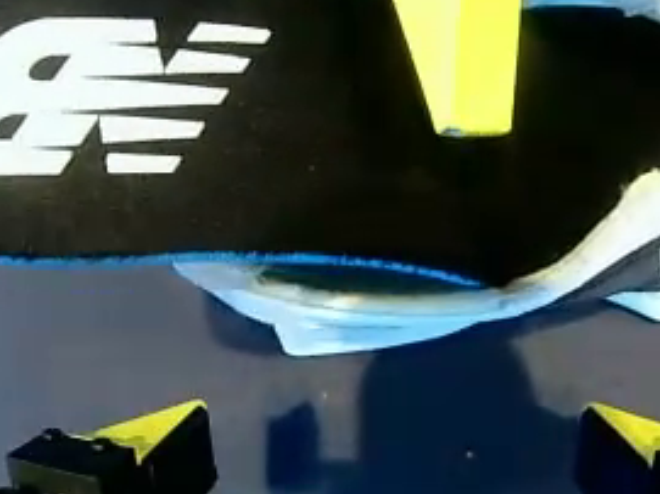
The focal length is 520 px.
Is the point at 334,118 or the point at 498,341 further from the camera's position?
the point at 498,341

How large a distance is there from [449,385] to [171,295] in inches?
5.05

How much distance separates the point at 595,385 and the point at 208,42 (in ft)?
0.615

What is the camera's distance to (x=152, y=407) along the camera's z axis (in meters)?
0.221

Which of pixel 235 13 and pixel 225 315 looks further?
pixel 225 315

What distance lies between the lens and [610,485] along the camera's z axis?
8.4 cm

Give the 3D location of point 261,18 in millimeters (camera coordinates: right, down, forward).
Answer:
(-12, -38, 79)

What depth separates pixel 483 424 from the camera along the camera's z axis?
18.9 centimetres

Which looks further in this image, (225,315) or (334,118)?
(225,315)

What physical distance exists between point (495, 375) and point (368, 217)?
0.444 ft

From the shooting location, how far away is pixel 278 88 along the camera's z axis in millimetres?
78

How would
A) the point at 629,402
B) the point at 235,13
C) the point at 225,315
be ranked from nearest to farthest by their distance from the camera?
1. the point at 235,13
2. the point at 629,402
3. the point at 225,315

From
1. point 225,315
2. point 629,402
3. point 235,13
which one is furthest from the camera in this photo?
point 225,315

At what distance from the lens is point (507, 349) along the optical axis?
19.2cm

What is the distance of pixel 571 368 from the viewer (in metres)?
0.185

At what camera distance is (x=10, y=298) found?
0.822ft

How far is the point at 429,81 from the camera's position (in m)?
0.085

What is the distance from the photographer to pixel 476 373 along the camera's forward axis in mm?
193

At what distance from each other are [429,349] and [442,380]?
0.014 m

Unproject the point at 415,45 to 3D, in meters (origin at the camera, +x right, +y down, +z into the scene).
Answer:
(0.015, -0.036, 0.085)

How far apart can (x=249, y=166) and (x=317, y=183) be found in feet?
0.037

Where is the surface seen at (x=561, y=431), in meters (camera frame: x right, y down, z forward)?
(0.091, 0.076, 0.181)

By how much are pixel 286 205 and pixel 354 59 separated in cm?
3.0
